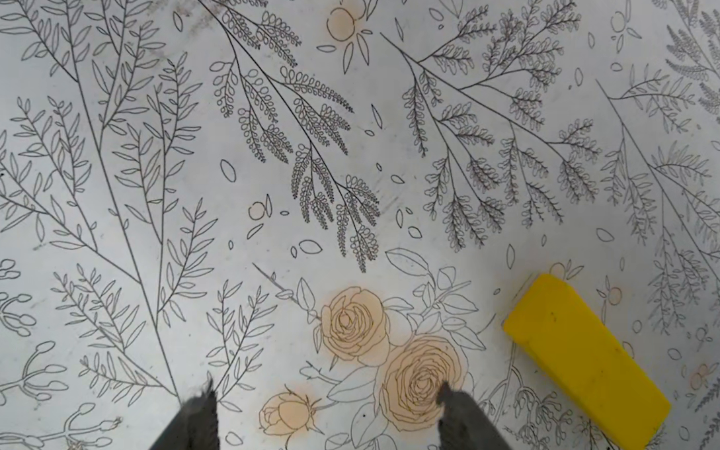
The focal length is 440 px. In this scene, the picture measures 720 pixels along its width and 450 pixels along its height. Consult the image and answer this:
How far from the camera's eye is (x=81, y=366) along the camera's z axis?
0.142 meters

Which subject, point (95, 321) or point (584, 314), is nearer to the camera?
point (95, 321)

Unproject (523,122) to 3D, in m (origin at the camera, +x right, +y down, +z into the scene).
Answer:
(0.066, -0.040, 0.184)

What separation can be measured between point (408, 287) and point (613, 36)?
0.132 m

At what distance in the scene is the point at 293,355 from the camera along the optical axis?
0.169m

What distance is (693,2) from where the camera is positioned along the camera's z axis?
20.4 cm

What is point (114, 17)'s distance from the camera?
12.1 centimetres

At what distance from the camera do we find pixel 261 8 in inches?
5.36

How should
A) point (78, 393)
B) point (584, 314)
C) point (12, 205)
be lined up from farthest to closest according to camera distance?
point (584, 314), point (78, 393), point (12, 205)

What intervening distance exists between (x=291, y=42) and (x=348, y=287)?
8.6cm

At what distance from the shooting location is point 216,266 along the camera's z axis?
0.151 m

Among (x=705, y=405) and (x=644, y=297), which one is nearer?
(x=644, y=297)

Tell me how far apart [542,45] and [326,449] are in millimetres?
171

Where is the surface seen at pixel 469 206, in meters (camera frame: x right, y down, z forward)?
(0.043, -0.008, 0.184)

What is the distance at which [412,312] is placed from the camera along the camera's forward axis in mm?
184

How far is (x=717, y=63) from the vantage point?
21.8 cm

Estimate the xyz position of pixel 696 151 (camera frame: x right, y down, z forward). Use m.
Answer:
(0.158, -0.034, 0.224)

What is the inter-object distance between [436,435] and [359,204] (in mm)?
100

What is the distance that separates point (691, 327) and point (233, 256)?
232 mm

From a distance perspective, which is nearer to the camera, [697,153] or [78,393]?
[78,393]

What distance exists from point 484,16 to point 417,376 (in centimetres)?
13.5

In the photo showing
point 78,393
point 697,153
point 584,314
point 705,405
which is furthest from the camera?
point 705,405

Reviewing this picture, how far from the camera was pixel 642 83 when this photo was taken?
7.99 inches
